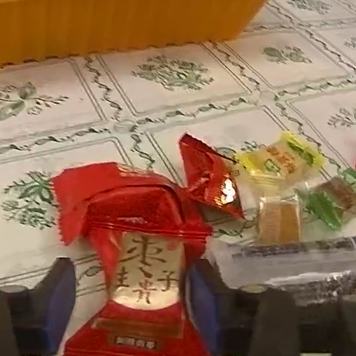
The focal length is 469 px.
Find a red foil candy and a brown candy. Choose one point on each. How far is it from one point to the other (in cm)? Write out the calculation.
Red foil candy: at (208, 178), depth ≈ 21.7 cm
Brown candy: at (278, 222), depth ≈ 20.3 cm
Gap across the image ≈ 3.6 cm
Depth gap = 21.7 - 20.3 = 1.4 cm
Distance = √(gap across the image² + depth gap²) = √(3.6² + 1.4²) = 3.9 cm
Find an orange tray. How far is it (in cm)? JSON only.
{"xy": [97, 22], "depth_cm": 29.9}
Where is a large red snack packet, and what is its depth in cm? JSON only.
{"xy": [140, 260], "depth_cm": 16.6}
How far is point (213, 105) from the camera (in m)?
0.291
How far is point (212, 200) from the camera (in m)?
0.213
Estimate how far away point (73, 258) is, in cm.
20.0
